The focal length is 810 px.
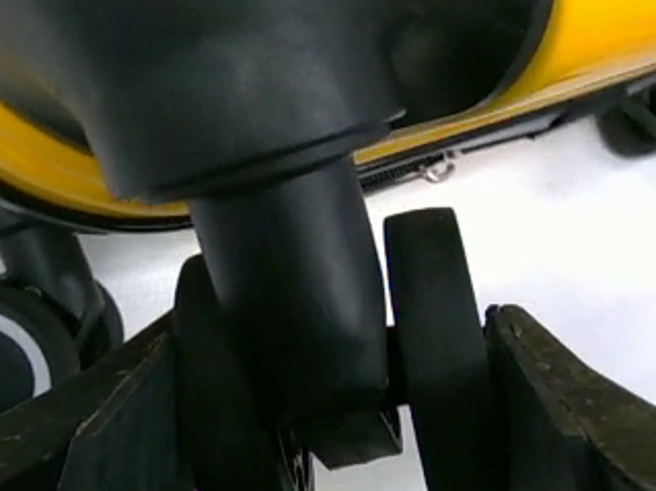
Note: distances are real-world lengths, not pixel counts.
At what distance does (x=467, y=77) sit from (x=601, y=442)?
0.195ft

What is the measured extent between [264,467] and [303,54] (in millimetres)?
59

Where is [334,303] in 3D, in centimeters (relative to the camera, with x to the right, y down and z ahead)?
(0.1, 0.8, 11.0)

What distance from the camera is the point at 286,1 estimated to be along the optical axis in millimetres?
94

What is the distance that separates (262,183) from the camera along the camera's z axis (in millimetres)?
104

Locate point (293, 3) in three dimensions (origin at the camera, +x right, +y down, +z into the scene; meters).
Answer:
(-0.004, -0.029, 0.095)

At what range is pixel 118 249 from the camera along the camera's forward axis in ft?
1.084

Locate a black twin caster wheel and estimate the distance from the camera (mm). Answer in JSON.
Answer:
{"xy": [441, 366], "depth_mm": 119}

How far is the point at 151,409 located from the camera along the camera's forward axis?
109 millimetres

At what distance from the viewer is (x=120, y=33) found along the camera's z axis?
0.094 m

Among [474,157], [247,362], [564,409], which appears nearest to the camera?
[564,409]

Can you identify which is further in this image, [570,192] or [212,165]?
[570,192]

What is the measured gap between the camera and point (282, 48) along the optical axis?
95mm

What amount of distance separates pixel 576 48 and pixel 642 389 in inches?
15.97

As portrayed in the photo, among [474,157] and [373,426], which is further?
[474,157]

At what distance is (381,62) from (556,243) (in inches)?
14.39

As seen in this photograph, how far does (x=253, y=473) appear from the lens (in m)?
0.118

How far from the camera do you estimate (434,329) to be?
121mm
